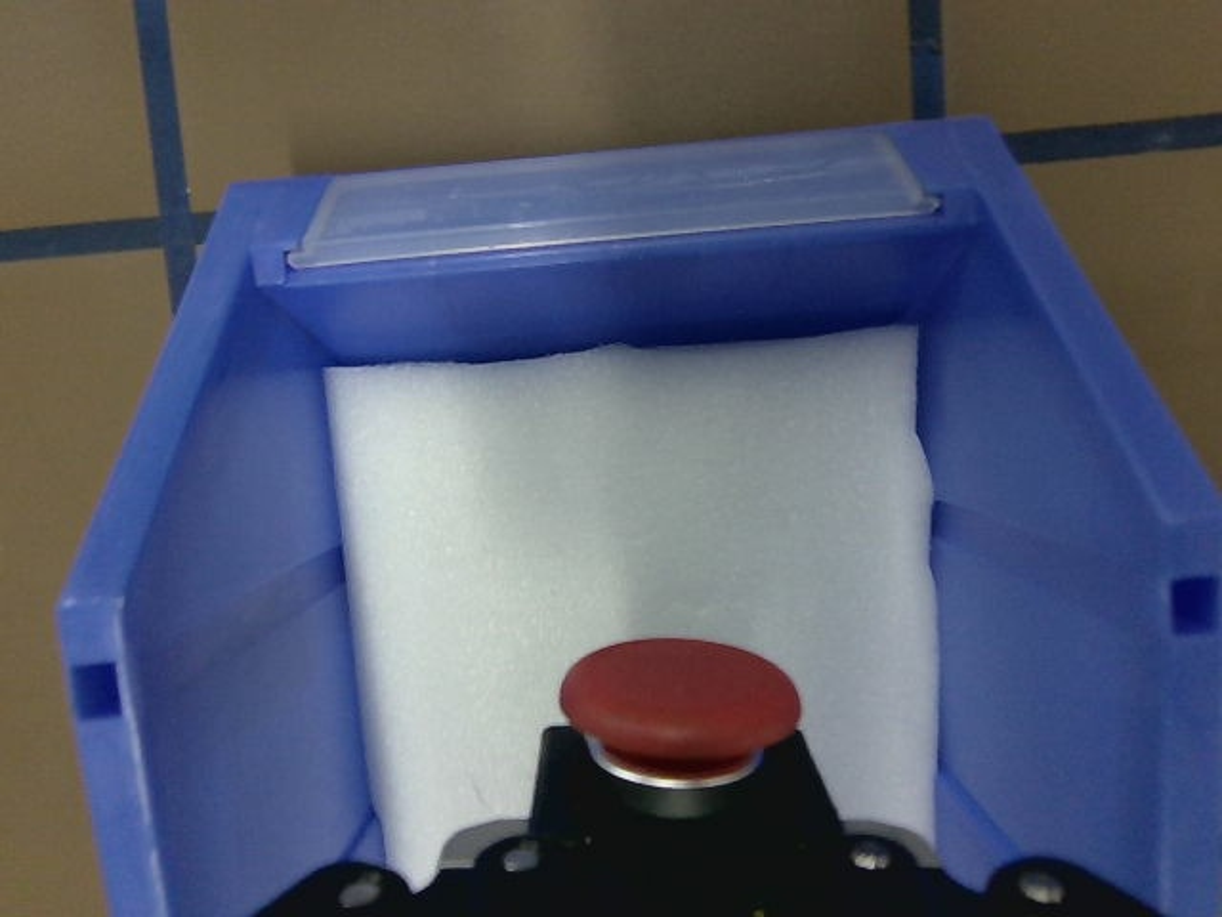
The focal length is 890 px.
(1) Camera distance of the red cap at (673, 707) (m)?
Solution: The camera is 0.139 meters from the red cap at (673, 707).
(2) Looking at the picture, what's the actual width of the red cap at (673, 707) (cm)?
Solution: roughly 3.8 centimeters
